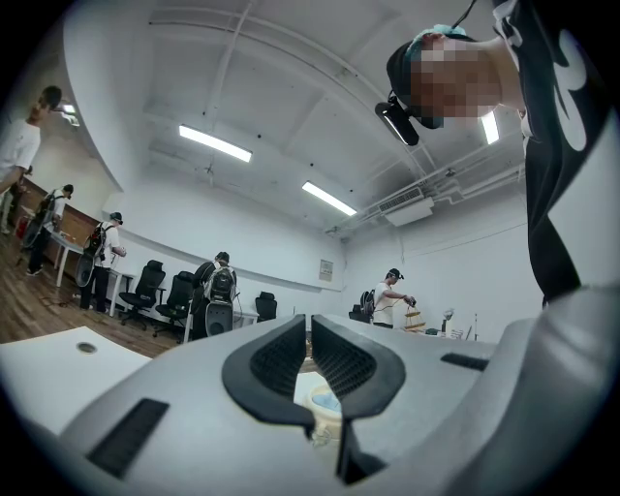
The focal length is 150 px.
Out of the point at column 309, row 221 and the point at column 296, row 130, which is closer in?
point at column 296, row 130

Identify the one closer to the camera: the point at column 180, row 322 or the point at column 285, row 201.
point at column 180, row 322

What's the range from the camera to the point at column 417, row 157 (feet)? Number only.
6.3

